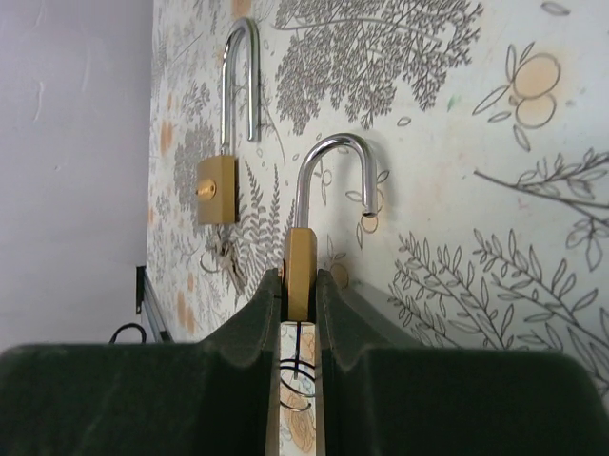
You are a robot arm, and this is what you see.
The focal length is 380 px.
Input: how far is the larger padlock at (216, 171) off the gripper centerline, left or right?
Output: Left by 2.2 in.
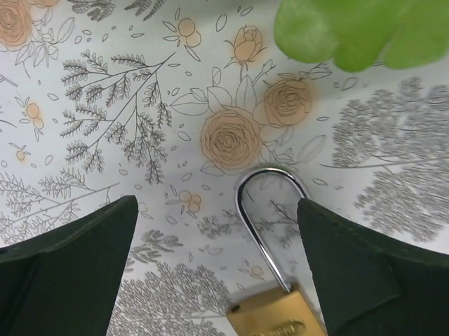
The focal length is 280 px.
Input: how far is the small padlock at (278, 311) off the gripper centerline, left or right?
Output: Right by 1.6 in.
